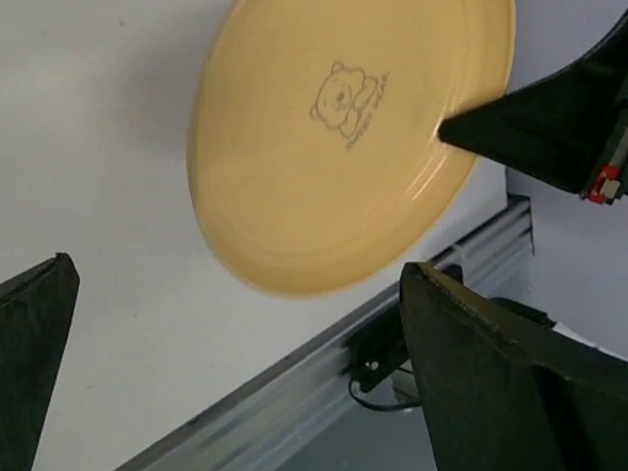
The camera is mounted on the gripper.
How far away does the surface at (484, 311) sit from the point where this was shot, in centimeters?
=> 11.1 cm.
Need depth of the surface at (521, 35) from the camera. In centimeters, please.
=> 74.5 cm.
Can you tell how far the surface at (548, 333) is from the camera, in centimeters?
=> 10.1 cm.
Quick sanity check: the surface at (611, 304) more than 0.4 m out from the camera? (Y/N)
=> Y.
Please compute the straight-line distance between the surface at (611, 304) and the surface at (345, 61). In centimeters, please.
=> 68.4 cm.
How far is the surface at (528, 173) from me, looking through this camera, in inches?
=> 12.8 in.
